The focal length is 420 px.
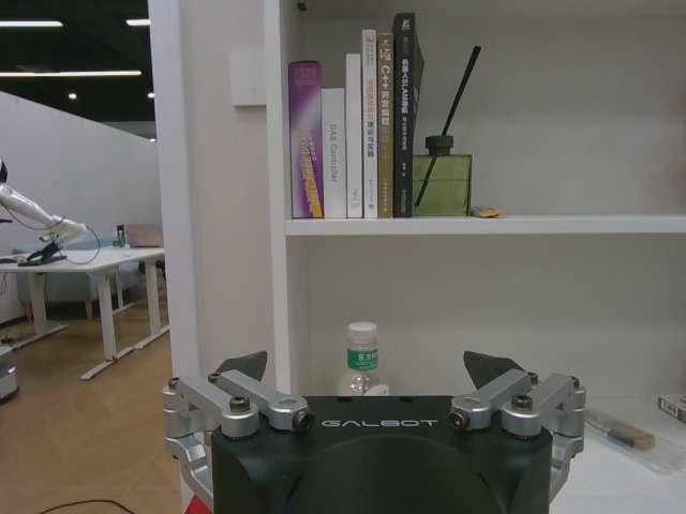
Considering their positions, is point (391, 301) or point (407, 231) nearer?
point (407, 231)

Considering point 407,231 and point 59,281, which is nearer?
point 407,231

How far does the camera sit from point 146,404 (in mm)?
2368

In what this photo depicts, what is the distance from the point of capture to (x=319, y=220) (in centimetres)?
52.7

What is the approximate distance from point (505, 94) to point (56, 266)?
3.022m

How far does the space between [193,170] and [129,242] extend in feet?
13.118

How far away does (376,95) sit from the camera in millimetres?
539

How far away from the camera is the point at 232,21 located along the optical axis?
713 millimetres

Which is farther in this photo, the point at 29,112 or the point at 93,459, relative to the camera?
the point at 29,112

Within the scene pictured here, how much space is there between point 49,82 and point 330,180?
6111 mm

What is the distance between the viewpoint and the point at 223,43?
28.29 inches

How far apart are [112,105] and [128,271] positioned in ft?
8.140

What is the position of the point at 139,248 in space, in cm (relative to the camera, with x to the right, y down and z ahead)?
(-202.3, -13.4, 414.1)

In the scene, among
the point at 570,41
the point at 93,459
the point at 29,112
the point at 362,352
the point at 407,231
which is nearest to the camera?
the point at 407,231

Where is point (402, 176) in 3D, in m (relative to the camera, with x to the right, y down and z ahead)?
(0.075, -0.113, 0.552)

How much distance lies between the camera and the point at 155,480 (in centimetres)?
172.3

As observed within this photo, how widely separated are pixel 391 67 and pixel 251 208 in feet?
1.154

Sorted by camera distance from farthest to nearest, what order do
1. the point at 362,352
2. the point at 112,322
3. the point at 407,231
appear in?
1. the point at 112,322
2. the point at 362,352
3. the point at 407,231

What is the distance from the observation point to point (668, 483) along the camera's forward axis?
1.794 feet

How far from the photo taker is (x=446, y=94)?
0.714 m

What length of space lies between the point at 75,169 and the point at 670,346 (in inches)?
204.93

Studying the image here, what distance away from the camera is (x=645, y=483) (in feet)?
1.792

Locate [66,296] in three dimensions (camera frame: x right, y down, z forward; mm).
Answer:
(-2652, 320, 3990)
